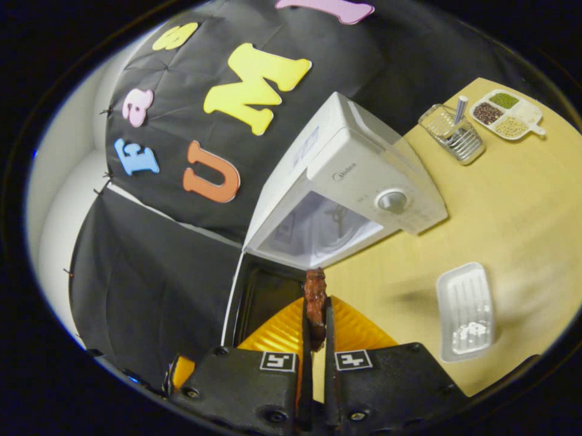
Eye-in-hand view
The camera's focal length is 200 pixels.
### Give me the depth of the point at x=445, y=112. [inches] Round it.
9in.

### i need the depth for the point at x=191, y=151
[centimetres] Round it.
71cm.

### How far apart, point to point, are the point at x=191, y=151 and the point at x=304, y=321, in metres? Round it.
0.85m.

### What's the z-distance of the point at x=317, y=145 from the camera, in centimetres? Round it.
24cm.

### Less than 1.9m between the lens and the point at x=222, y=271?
Yes.

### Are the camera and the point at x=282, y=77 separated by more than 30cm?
Yes.

